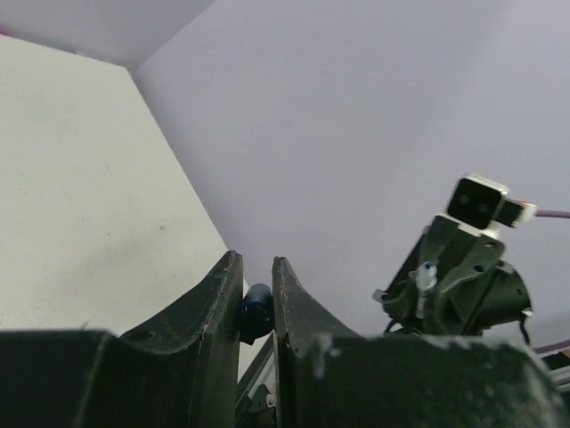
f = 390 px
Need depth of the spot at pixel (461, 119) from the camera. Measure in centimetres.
Close to 77 centimetres.

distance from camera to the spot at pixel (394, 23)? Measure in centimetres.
About 77 centimetres from the camera.

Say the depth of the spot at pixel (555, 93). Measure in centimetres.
That's 73 centimetres.

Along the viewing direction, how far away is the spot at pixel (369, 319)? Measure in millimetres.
It's 890 millimetres away.

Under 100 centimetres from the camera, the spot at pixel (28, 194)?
Yes.

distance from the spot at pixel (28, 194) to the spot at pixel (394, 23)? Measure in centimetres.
roughly 71 centimetres

